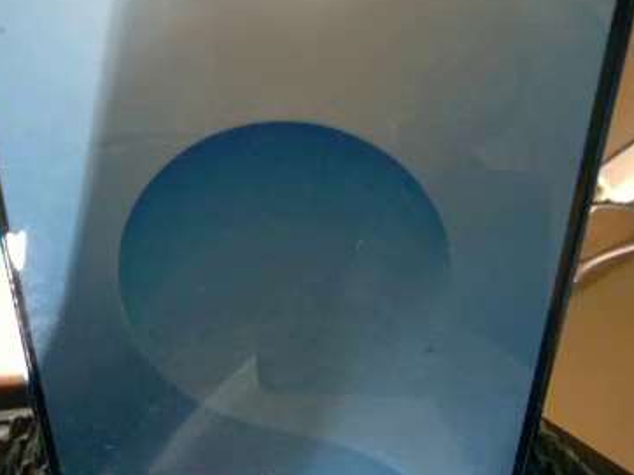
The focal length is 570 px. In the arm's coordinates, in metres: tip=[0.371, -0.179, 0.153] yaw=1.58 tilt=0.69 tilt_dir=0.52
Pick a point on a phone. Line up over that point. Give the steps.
Phone: pixel (291, 114)
Going straight down, the gripper lands at: (284, 449)
Gap right in the picture ≈ 0.011 m
Gap up in the picture ≈ 0.048 m
Picture right, in the arm's axes = (cos(yaw), sin(yaw)) = (cos(1.58), sin(1.58)) = (-0.009, 1.000)
Picture up, in the arm's axes = (-sin(yaw), cos(yaw)) = (-1.000, -0.009)
Move = gap right × picture right + gap up × picture up = 0.011 × (-0.009, 1.000) + 0.048 × (-1.000, -0.009) = (-0.048, 0.011) m
Goal = tip + move = (0.371, -0.179) + (-0.048, 0.011) = (0.323, -0.168) m
Length of the move = √((-0.048)² + 0.011²) = 0.049 m
Already lined up (within 0.02 m)? 0.049 ≥ 0.02, so no
